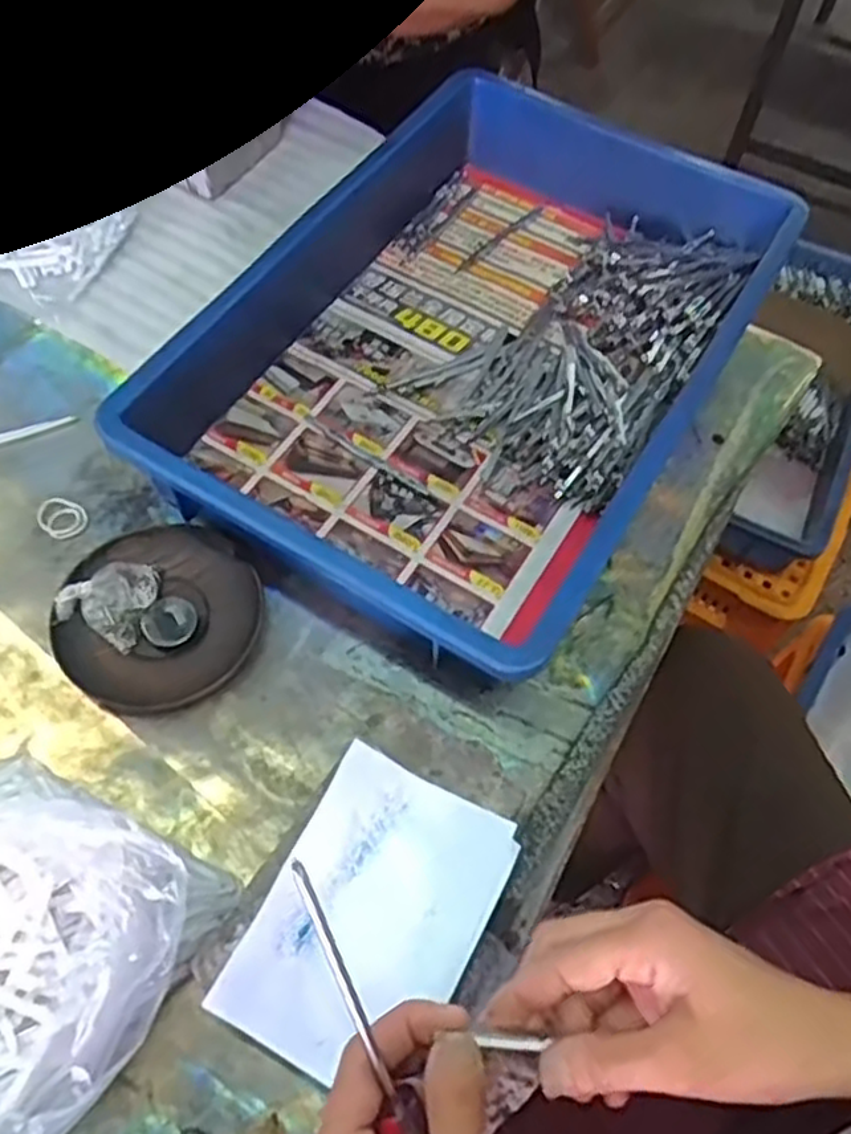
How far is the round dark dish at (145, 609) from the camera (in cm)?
50.1
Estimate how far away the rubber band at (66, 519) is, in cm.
53.6
